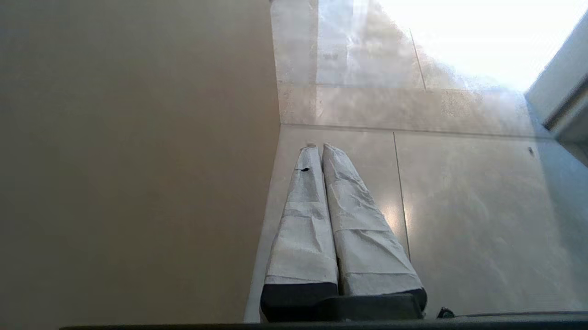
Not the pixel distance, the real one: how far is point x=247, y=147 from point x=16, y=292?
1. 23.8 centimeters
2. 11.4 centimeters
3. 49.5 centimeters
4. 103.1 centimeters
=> 3
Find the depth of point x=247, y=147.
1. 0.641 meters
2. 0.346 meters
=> 1
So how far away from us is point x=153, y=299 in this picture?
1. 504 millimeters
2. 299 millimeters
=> 2
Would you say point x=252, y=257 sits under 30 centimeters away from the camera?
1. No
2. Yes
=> 1
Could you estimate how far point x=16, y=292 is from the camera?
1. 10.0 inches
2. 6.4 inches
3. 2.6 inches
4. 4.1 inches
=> 2
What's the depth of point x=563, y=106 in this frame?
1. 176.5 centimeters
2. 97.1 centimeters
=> 2
